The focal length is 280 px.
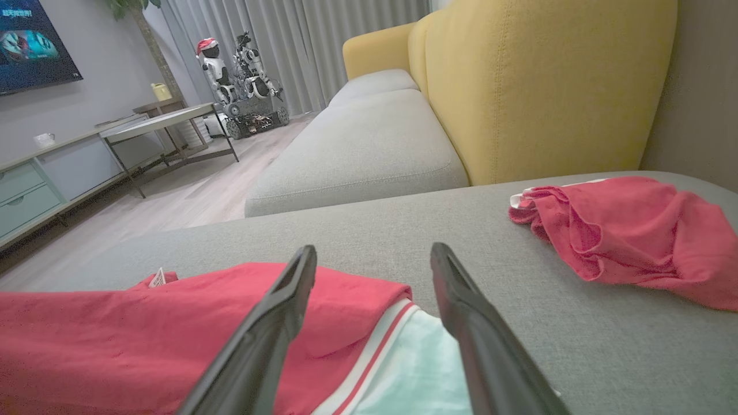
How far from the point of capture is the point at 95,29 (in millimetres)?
2382

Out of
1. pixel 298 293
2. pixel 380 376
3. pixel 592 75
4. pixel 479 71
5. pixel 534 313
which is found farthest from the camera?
pixel 479 71

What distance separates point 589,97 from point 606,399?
0.498 m

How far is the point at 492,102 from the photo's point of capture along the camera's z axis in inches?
20.33

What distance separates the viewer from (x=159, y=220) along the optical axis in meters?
1.621

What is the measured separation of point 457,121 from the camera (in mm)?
739

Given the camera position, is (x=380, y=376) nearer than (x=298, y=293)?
No

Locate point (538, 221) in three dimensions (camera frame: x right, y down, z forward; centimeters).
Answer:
(17.2, -1.0, 28.7)

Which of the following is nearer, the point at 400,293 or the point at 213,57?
the point at 400,293

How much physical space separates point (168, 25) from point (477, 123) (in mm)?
4368

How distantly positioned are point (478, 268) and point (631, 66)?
46.6cm

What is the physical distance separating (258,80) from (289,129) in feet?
2.423

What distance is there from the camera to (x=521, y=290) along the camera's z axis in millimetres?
254

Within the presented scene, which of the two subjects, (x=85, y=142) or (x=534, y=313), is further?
(x=85, y=142)

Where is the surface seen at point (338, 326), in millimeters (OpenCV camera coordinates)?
(-22, 67, 196)

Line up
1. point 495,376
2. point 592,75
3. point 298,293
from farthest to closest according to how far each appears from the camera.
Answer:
1. point 592,75
2. point 298,293
3. point 495,376

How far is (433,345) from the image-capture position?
0.193m

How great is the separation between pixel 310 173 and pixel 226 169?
1.816 m

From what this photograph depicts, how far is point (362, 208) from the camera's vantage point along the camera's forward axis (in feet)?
1.500

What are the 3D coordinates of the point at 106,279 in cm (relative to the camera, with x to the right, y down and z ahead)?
(-41.3, 7.7, 43.0)

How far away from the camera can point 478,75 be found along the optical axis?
537mm

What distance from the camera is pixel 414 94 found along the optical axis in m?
1.342

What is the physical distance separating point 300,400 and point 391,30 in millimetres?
3041
